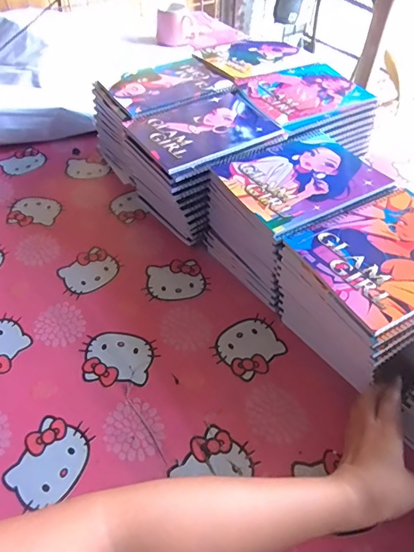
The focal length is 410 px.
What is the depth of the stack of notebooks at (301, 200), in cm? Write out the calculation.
Edges: (337, 142), (221, 264)
True span ≈ 23.9 cm
Apparent span = √((337 − 221)² + (264 − 142)²) = 168 px
Distance from the camera = focal length × true span ÷ apparent span = 410 × 23.9 ÷ 168 = 58.3 cm
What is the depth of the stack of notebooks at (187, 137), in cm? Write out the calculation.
Edges: (92, 89), (208, 198)
True span ≈ 26.9 cm
Apparent span = √((208 − 92)² + (198 − 89)²) = 159 px
Distance from the camera = focal length × true span ÷ apparent span = 410 × 26.9 ÷ 159 = 69.4 cm
